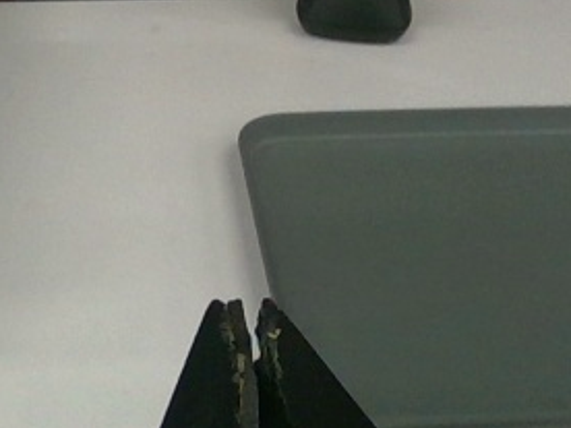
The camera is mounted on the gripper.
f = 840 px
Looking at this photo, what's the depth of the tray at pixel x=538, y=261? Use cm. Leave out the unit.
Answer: 49.0
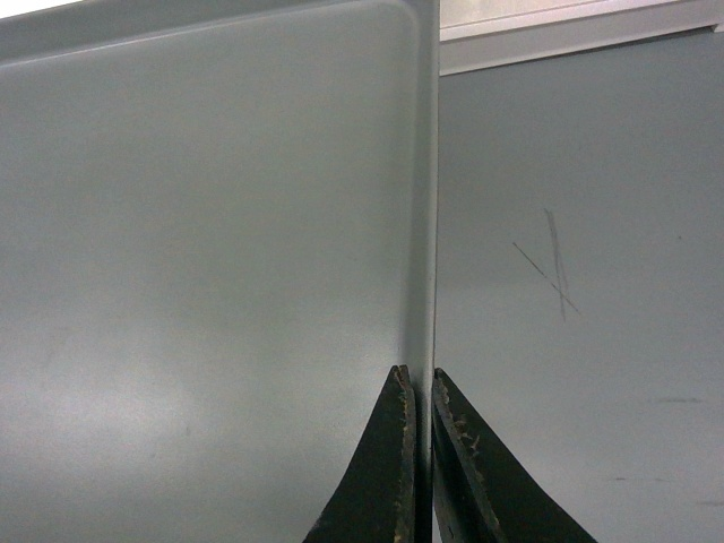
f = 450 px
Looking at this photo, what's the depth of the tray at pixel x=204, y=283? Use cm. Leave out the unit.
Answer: 13.6
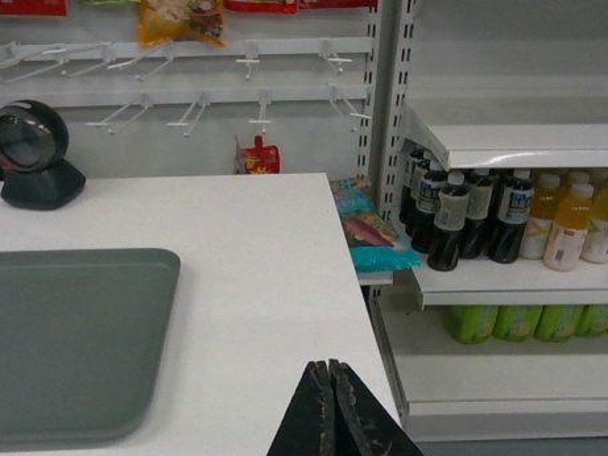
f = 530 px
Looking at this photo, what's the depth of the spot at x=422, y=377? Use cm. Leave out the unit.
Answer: 120.0
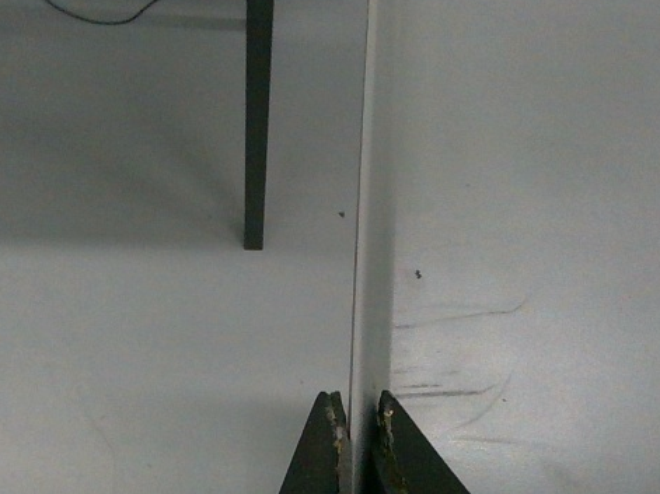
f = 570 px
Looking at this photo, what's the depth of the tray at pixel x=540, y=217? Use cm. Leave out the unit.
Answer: 12.4
